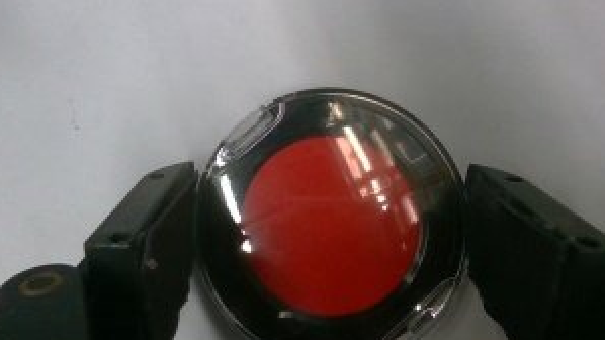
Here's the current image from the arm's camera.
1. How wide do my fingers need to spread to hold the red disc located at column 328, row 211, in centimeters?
~3.4 cm.
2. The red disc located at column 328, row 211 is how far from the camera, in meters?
~0.086 m.
